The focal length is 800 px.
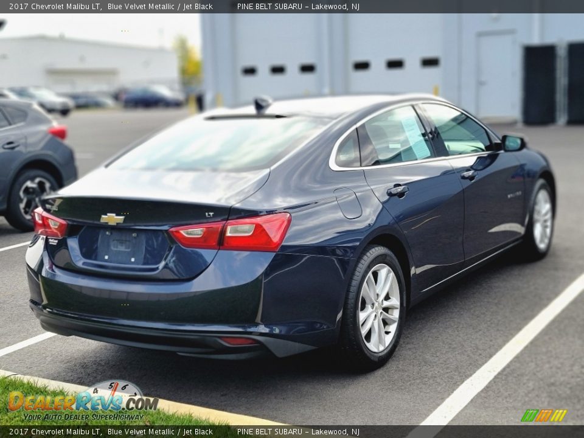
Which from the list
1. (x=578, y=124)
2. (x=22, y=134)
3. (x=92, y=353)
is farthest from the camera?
(x=578, y=124)

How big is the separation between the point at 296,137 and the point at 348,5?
22.7 meters

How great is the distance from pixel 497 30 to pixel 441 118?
1971 centimetres

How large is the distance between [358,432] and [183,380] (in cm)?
110

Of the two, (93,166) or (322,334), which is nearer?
(322,334)

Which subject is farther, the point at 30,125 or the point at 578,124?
the point at 578,124

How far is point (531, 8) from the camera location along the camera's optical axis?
2352 cm

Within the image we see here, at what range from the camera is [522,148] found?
6543 mm

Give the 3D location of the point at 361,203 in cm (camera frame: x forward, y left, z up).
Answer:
(445, -39, 9)

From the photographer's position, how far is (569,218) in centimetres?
955

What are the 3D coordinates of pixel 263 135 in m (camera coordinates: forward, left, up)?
(4.94, 0.18, 0.51)

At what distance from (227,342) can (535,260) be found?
4.27m

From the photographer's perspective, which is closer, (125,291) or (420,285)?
(125,291)

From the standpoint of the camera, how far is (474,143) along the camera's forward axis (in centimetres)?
606

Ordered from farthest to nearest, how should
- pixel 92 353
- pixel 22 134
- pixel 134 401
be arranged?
pixel 22 134
pixel 92 353
pixel 134 401

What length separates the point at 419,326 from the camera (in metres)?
5.44

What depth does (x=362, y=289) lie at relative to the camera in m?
4.36

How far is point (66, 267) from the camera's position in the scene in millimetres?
4105

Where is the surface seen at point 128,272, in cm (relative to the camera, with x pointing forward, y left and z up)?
(391, 80, -26)

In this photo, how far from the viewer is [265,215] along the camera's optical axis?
393 cm

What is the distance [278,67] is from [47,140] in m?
22.1

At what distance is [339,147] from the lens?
4695mm

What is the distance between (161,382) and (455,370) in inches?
67.4
